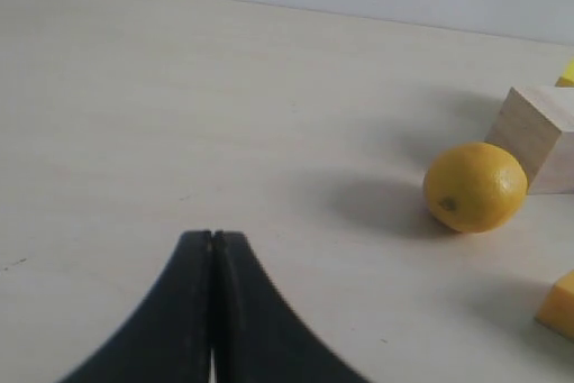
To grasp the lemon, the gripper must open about 6cm.
